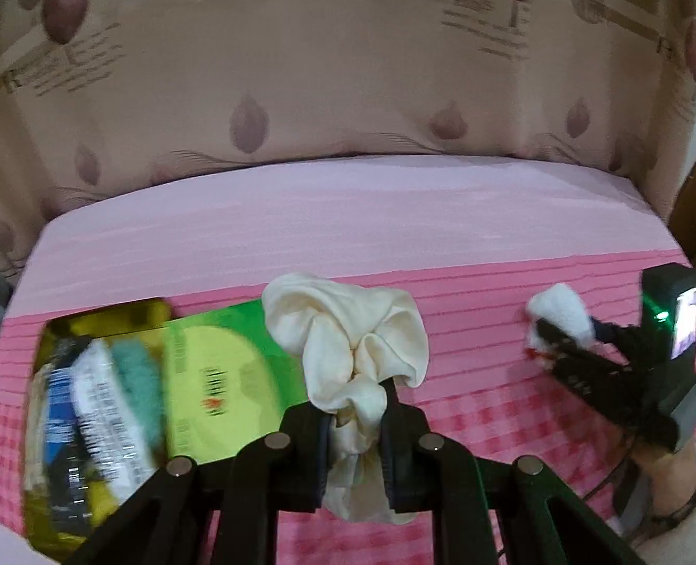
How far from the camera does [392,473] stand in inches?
2.67

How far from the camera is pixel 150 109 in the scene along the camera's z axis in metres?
0.334

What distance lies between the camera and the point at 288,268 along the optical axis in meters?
0.322

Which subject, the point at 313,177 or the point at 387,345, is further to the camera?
the point at 313,177

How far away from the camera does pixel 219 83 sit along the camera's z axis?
1.088 feet

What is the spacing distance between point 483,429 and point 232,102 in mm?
461

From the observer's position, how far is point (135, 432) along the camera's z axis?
163mm

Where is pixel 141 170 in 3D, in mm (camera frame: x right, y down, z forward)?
(-322, -176, 405)

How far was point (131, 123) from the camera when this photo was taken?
0.340 m

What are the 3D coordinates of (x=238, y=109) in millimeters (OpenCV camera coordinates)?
(-146, -230, 366)

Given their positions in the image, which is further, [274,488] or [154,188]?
[154,188]

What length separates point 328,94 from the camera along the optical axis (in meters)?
0.366

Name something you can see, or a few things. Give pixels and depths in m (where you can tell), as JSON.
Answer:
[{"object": "pink bedspread", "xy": [411, 224], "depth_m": 0.361}, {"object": "green tissue pack", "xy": [225, 384], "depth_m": 0.182}, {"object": "yellow box", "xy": [83, 424]}, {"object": "cream cloth", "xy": [346, 345], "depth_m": 0.109}, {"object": "white towel", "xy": [561, 311], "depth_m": 0.251}]

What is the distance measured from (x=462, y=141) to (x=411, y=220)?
0.185m

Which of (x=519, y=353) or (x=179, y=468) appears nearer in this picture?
(x=179, y=468)

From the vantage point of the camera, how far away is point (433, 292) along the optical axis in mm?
303

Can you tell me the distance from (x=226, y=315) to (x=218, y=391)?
56 mm

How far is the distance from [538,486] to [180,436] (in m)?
0.188
